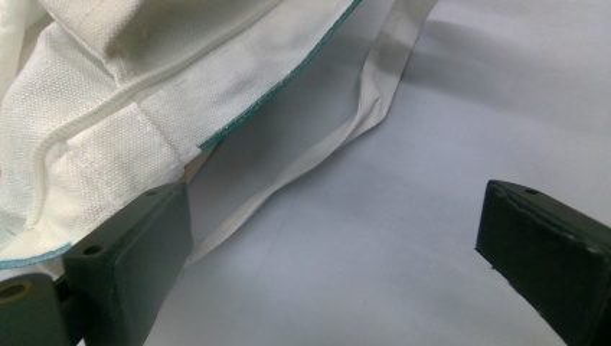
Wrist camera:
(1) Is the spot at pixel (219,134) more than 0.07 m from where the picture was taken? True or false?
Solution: True
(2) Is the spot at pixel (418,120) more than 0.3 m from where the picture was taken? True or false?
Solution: False
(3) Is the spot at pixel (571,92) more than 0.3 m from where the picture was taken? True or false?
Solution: False
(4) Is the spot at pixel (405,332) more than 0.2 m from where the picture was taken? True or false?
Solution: False
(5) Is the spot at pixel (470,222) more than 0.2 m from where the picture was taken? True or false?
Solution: False
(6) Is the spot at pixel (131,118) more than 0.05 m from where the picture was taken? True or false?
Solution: True
